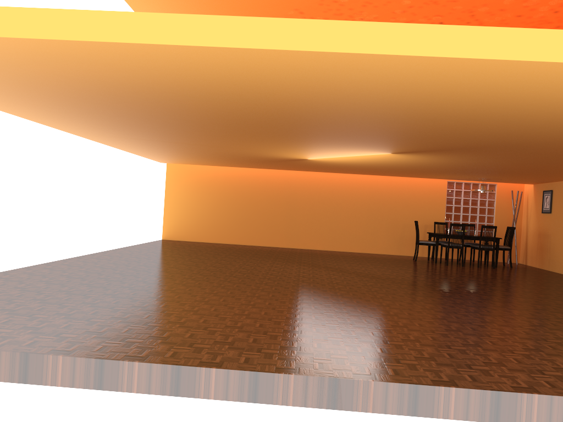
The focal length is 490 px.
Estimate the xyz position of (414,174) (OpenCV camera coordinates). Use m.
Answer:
(2.63, -0.72, 9.63)

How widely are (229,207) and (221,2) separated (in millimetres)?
4541

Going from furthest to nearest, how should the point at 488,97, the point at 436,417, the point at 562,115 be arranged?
the point at 562,115 → the point at 488,97 → the point at 436,417

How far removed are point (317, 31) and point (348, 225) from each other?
8.54 meters

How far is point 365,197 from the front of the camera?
10.9 meters

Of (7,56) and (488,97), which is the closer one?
(7,56)

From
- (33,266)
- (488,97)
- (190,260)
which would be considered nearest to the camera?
(488,97)

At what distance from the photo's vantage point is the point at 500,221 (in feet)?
35.2

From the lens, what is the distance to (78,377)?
2641mm

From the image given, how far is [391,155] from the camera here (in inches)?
268

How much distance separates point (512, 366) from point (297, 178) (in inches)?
324

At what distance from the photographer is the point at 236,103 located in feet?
13.1

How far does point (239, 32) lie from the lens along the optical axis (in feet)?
8.50

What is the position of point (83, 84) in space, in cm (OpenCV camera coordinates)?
(-149, -95, 368)

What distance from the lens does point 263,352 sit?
294 cm

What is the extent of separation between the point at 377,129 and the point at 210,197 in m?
6.80

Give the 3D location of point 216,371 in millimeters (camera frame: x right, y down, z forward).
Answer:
(-345, 855, 2601)

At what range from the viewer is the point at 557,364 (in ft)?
10.1

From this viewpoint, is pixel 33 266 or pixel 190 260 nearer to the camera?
pixel 33 266

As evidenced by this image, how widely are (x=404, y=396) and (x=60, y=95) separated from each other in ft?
11.6

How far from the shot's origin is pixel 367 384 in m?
2.56

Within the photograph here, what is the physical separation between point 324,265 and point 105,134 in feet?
12.7

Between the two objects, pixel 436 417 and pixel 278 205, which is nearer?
pixel 436 417
